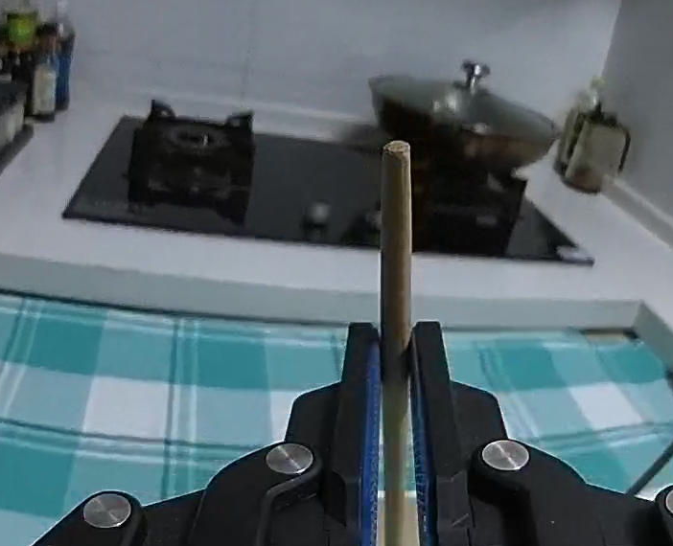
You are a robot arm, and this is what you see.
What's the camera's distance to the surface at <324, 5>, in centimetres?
104.9

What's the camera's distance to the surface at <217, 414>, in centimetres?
53.9

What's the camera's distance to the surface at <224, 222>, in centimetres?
74.3

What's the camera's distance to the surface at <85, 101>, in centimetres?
106.6

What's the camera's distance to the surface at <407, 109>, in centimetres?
83.0

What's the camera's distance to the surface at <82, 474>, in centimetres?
43.9

